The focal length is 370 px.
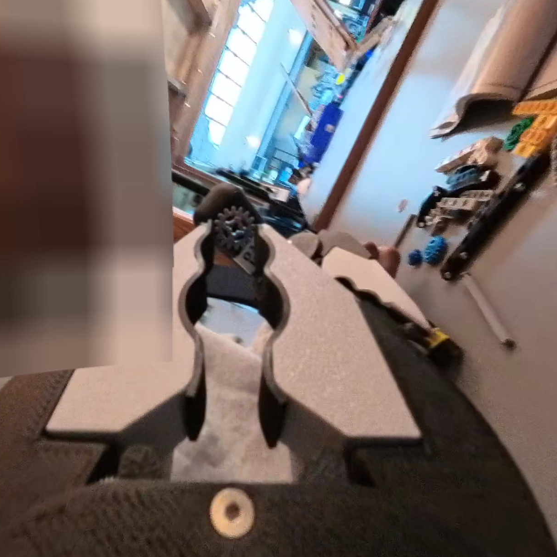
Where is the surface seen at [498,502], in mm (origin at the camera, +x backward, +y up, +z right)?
(-61, -33, 32)

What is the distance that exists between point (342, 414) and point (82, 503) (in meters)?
0.044

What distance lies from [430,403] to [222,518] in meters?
0.043

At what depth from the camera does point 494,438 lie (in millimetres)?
70

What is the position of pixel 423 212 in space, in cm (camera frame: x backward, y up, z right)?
(-32.6, 5.8, 11.9)

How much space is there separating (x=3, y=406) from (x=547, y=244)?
0.714ft

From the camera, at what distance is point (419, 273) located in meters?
0.307

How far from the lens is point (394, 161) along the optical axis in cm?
54.4

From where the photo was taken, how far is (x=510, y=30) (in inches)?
10.24

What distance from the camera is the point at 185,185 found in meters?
1.051

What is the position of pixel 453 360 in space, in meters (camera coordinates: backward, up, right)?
(-0.217, -0.043, 0.093)

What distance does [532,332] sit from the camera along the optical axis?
174mm

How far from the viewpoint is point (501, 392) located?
0.177 m

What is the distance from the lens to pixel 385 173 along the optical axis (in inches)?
22.06

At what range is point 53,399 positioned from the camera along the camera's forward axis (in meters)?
0.066
